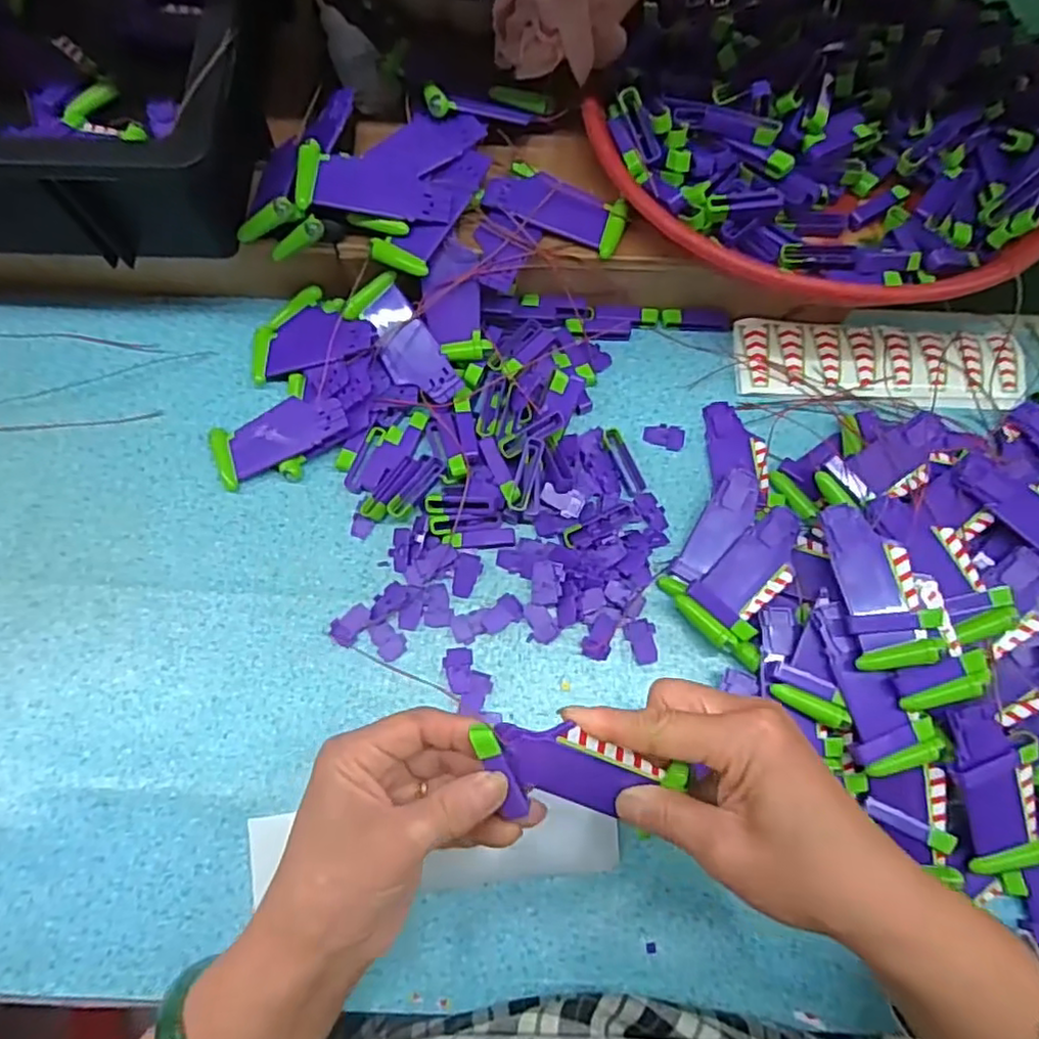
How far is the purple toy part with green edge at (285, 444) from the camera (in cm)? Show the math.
Edges: (215, 465), (341, 403)
Actual size ≈ 9.0 cm
Apparent size = √((341 - 215)² + (465 - 403)²) = 140 px
Focal length ≈ 650 px
Distance = focal length · actual size / apparent size = 650 · 9.0 / 140 = 41.8 cm
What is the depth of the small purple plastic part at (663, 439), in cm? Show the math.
Edges: (642, 434), (685, 440)
Actual size ≈ 2.9 cm
Apparent size = √((685 - 642)² + (440 - 434)²) = 43 px
Distance = focal length · actual size / apparent size = 650 · 2.9 / 43 = 43.8 cm
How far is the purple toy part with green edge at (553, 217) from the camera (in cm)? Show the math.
Edges: (491, 180), (622, 237)
Actual size ≈ 9.0 cm
Apparent size = √((622 - 491)² + (237 - 180)²) = 143 px
Distance = focal length · actual size / apparent size = 650 · 9.0 / 143 = 40.9 cm
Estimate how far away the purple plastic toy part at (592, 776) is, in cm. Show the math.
Edges: (485, 768), (689, 768)
Actual size ≈ 9.2 cm
Apparent size = 689 - 485 = 204 px
Distance = focal length · actual size / apparent size = 650 · 9.2 / 204 = 29.3 cm
